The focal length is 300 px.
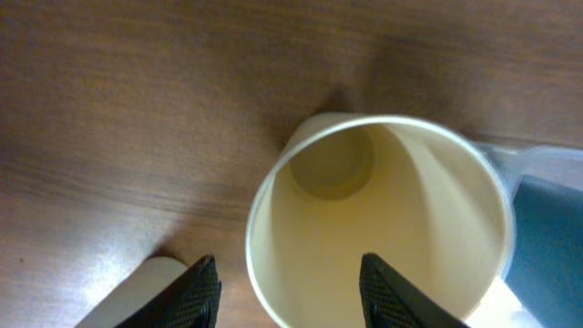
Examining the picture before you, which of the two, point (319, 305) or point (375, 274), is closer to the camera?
point (375, 274)

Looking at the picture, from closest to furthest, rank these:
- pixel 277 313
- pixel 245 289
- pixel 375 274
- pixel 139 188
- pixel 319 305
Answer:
1. pixel 375 274
2. pixel 277 313
3. pixel 319 305
4. pixel 139 188
5. pixel 245 289

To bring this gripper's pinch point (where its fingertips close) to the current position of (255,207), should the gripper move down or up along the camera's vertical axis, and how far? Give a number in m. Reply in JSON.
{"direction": "up", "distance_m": 0.019}

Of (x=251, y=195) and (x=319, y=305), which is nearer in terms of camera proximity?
(x=319, y=305)

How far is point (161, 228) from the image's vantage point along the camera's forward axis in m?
0.288

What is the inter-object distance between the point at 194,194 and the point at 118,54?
13.7cm

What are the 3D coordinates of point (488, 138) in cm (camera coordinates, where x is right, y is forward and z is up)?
(17.2, 25.7, 2.3)

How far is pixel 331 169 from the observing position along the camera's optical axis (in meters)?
0.263

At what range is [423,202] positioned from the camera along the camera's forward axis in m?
0.156

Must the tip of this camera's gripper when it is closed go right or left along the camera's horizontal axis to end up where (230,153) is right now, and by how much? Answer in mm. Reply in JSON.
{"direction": "left", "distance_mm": 55}

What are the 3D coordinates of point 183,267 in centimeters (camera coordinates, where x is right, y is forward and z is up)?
(-10.8, 29.1, -10.1)

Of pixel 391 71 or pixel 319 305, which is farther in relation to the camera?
pixel 391 71

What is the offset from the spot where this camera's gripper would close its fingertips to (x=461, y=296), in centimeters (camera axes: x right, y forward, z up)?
(6.5, 1.6, -1.6)

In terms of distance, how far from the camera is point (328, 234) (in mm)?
199

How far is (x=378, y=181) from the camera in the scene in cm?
22.9

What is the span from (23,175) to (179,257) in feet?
0.548

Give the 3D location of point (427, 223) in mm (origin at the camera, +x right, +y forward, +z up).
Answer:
(68, 148, -29)

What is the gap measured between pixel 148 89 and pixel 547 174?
1.192 ft

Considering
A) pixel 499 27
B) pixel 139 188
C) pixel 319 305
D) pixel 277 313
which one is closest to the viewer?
pixel 277 313

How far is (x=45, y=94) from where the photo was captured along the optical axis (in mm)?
260

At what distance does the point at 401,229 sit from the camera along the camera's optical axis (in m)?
0.169

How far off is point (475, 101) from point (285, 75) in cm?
16.3

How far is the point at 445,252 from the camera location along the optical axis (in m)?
0.127

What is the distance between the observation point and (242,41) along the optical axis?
0.244 meters

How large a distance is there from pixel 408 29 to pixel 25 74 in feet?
1.082

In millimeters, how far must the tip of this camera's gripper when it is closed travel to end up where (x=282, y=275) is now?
41

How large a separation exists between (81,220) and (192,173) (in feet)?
0.413
